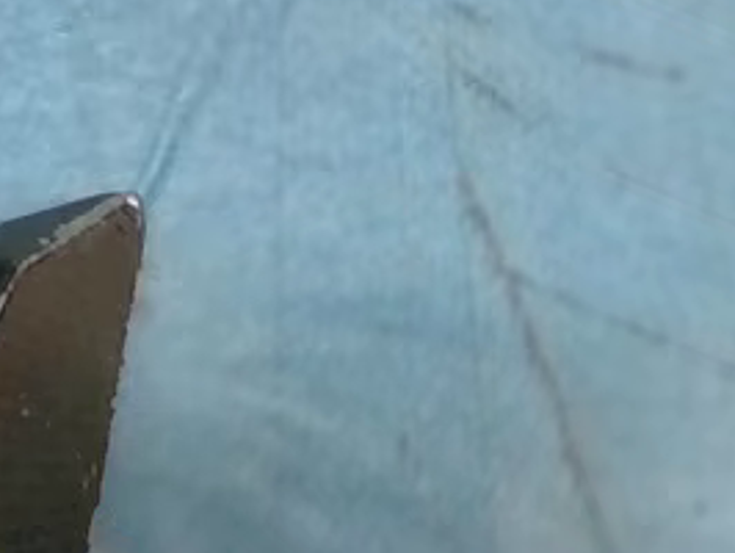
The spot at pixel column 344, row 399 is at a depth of 13.7 centimetres.
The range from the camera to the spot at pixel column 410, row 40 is 15.9 centimetres.
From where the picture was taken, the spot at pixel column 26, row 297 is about 7.9 centimetres away.
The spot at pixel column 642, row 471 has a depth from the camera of 15.7 centimetres.
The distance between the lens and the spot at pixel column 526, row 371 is 15.1 centimetres.
